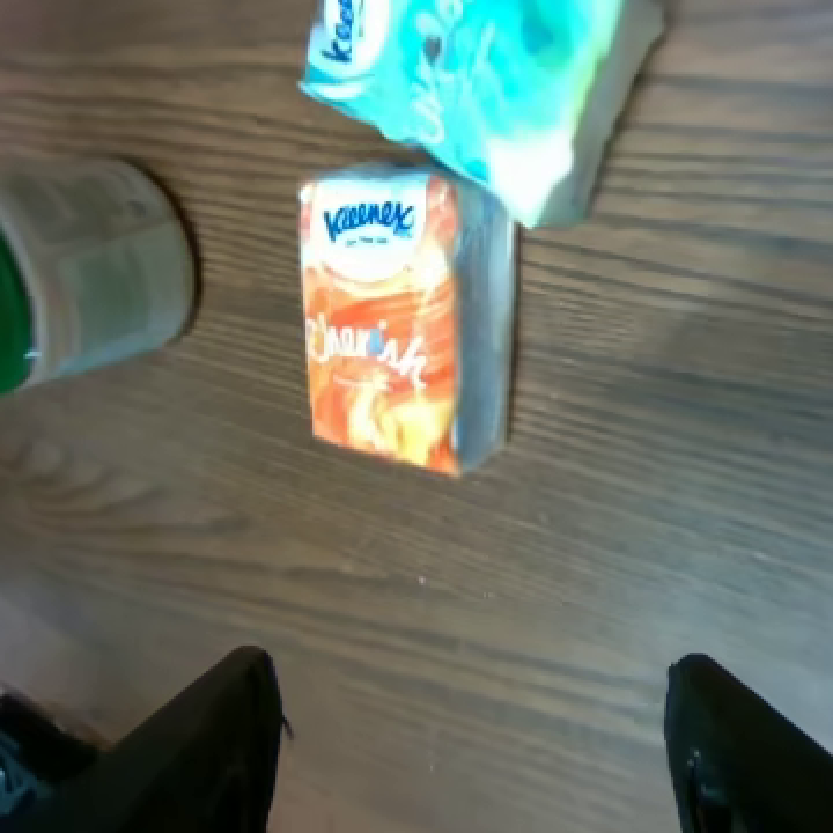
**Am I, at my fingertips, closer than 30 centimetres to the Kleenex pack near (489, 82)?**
yep

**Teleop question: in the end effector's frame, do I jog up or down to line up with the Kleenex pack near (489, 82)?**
up

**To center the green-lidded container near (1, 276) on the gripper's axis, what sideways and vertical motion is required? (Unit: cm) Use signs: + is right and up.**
(-12.8, 2.2)

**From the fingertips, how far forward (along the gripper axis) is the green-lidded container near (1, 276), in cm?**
12.3

